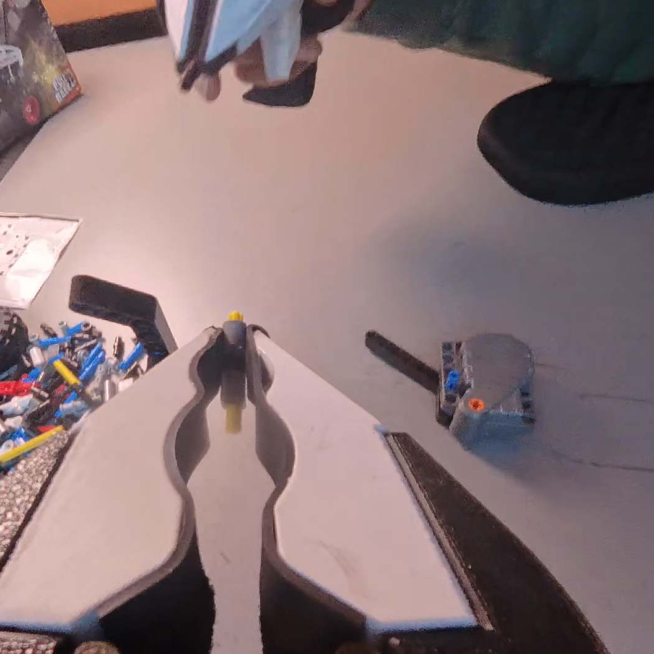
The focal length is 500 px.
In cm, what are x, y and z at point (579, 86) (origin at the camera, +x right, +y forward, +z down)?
(16.7, 41.1, -16.2)

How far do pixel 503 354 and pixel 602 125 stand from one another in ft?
0.667

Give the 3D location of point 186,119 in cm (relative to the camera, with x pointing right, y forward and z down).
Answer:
(-14.4, 50.5, -20.1)

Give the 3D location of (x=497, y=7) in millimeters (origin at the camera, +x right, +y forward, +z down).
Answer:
(94, 345, -184)

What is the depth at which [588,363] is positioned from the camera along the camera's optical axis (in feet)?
0.916

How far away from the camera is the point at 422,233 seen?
0.358m

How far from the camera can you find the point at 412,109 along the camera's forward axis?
465mm

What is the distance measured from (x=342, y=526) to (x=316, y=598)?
0.044 feet

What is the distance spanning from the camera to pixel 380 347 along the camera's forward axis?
0.288 meters

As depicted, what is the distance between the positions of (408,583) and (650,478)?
21.2 centimetres

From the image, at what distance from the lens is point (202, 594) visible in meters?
0.201

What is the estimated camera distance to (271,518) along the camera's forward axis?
0.249 feet

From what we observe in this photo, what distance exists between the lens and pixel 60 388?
0.936 feet

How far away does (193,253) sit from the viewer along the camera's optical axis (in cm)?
36.8

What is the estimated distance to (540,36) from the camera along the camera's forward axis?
36.0cm
